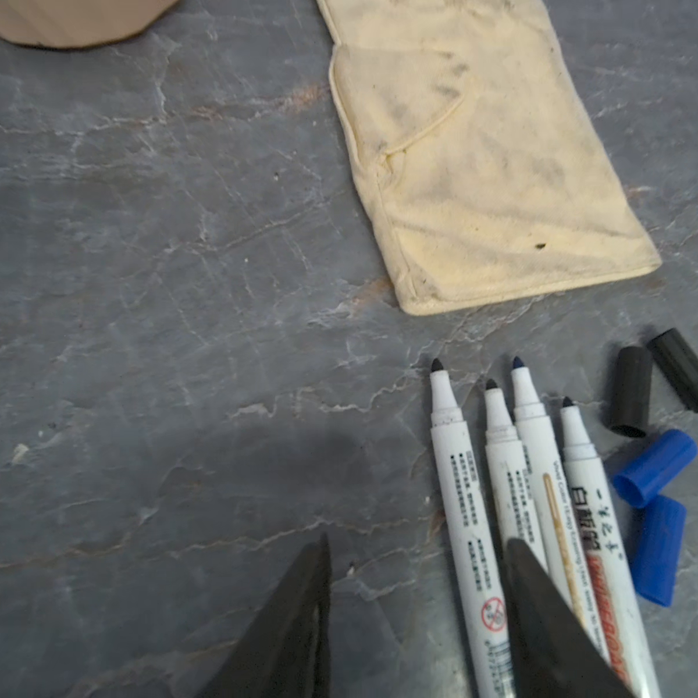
To move the blue cap located at (637, 483) toward the middle of the image, do I slide it left or right?
=> left
If this photo were rotated 360 degrees, which side would the black cap located at (695, 386) be on, right or left?
=> right
